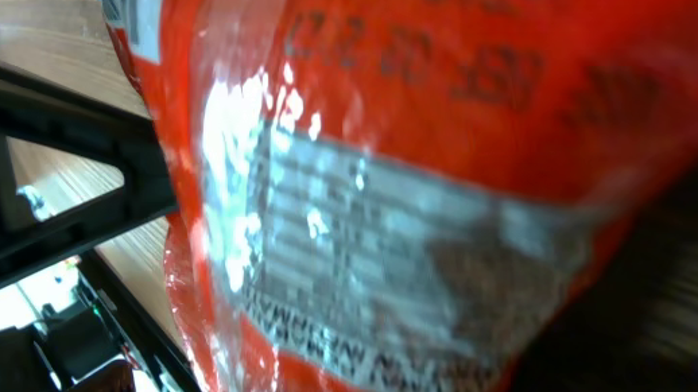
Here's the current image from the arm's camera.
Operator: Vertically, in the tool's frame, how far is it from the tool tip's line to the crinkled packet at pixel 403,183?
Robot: 0.054 m up.
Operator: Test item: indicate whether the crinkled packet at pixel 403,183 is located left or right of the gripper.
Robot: Right.
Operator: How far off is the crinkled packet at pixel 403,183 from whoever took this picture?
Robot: 0.051 m.
